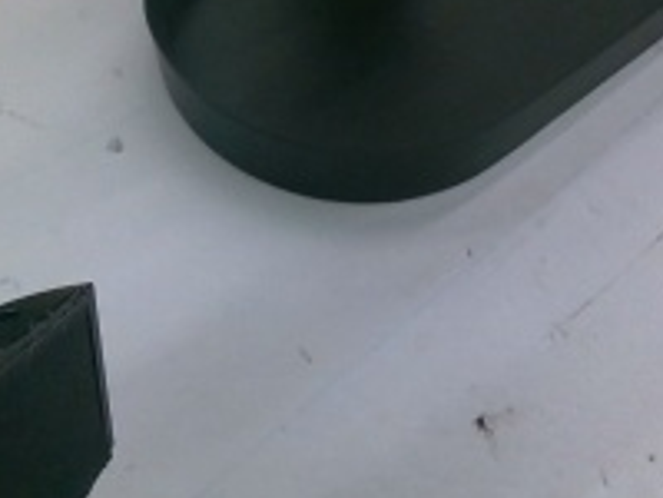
Query: Let me know the depth of the spot at pixel (386, 174). Give it in inches. Round it.
Result: 9
Query: Find the distance between the spot at pixel (233, 41) and the camera. Give it in inches. Round it.
Result: 11
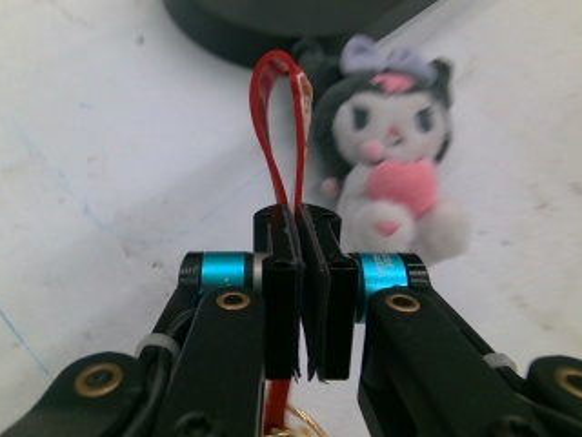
Query: Let me know the depth of the spot at pixel (122, 312). Give it in inches. Round it.
Result: 6
Query: Find the distance between the spot at pixel (551, 31) and the camera. Give it in inches. Round it.
Result: 13
